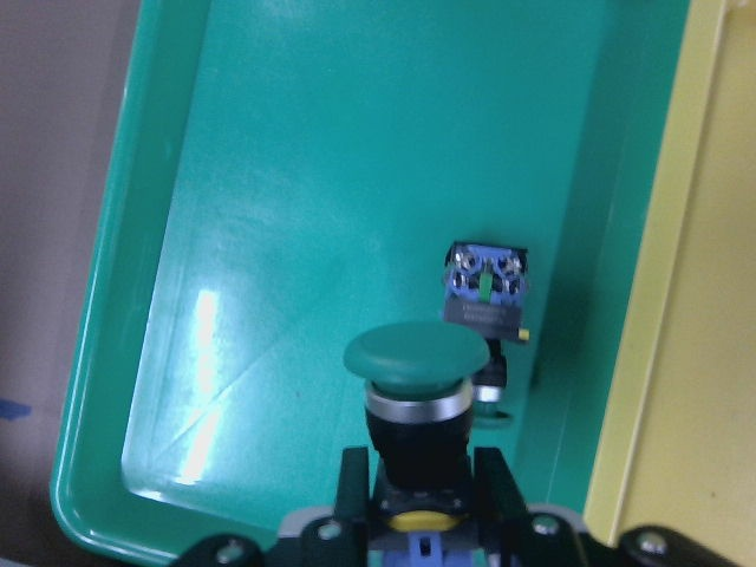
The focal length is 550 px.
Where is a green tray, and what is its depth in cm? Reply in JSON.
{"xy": [297, 142], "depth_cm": 27.0}
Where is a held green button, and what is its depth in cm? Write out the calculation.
Position in the image: (414, 358)
Endpoints: (343, 361), (488, 356)
Size in pixels = √((488 − 343)² + (361 − 356)²) = 145 px
True size ≈ 3.9 cm
Depth = focal length × true size ÷ size in pixels = 550 × 3.9 ÷ 145 = 14.8 cm
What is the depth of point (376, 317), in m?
0.268
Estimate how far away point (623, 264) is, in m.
0.239
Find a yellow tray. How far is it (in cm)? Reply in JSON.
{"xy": [662, 297], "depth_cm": 22.8}
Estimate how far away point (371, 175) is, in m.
0.267
